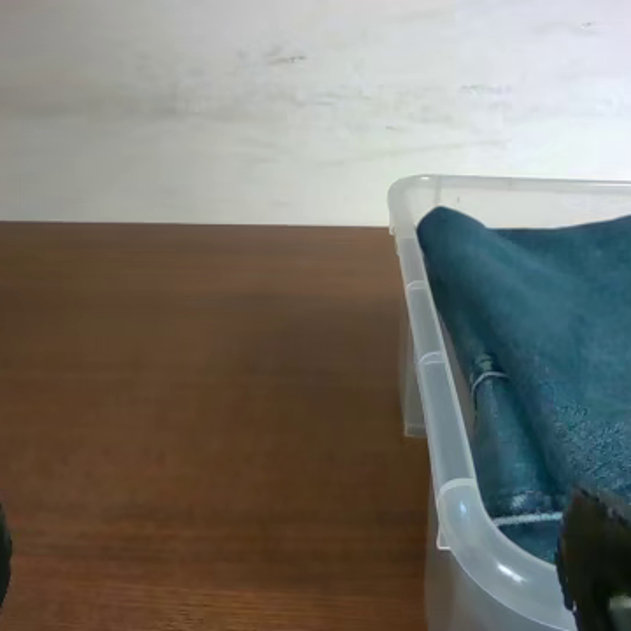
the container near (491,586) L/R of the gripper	Right.
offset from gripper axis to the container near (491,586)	Right: 5 cm and down: 4 cm.
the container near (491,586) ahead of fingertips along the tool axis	2 cm.
